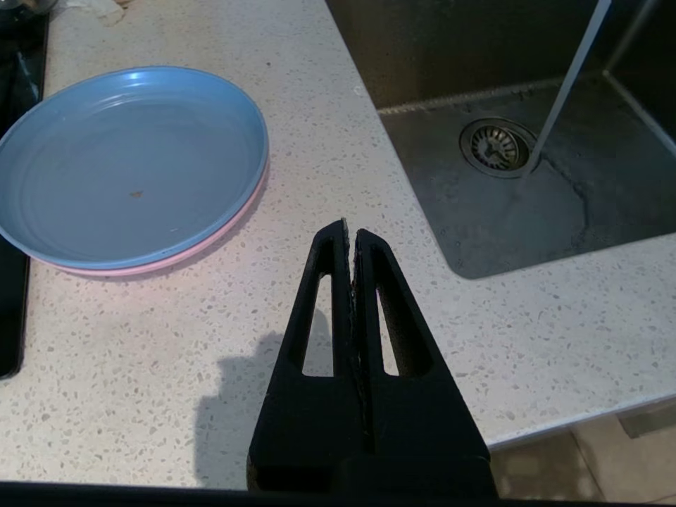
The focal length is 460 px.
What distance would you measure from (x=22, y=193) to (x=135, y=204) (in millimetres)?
78

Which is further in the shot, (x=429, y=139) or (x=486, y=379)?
(x=429, y=139)

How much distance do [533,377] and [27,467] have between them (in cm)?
29.3

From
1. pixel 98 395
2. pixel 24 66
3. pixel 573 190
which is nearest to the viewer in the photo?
pixel 98 395

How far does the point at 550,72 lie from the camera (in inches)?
28.46

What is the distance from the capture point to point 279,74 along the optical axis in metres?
0.417

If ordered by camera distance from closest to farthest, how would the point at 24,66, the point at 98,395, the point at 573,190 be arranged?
the point at 98,395, the point at 24,66, the point at 573,190

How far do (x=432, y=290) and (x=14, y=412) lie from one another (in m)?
0.265

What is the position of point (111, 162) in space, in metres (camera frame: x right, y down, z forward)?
(-0.168, -0.068, 0.330)

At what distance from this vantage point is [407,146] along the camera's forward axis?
0.687m

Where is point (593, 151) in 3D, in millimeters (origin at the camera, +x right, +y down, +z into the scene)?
(370, -149, 699)

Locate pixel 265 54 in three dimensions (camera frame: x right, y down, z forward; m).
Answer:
(-0.069, -0.187, 0.431)

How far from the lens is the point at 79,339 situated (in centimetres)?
27.6

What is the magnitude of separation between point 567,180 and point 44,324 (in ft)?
2.154

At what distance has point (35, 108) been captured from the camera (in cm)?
33.4

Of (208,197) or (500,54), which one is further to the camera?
(500,54)

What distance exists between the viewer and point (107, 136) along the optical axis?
1.131 feet

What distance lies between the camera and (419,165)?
0.672 meters

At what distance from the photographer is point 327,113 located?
1.288 feet

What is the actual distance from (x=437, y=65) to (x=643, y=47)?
0.319 meters

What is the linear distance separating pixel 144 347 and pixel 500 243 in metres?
0.476

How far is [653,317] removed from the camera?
0.305 m

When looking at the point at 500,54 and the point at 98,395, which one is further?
the point at 500,54
